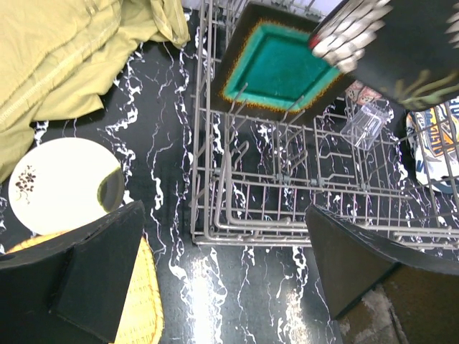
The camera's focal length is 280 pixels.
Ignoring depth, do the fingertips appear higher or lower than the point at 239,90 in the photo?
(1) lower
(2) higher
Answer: 1
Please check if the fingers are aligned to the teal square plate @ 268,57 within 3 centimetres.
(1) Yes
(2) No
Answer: 2
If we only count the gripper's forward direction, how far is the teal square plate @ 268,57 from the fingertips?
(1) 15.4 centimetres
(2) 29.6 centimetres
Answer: 2
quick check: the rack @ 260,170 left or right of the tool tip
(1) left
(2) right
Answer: 2
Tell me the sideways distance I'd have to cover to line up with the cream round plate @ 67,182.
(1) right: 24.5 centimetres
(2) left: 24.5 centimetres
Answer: 2
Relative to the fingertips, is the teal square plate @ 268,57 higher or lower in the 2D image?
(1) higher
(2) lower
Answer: 1
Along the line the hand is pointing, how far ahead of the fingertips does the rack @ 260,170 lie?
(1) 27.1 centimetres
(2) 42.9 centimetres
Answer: 1
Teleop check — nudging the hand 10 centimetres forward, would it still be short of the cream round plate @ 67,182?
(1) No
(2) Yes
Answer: 2
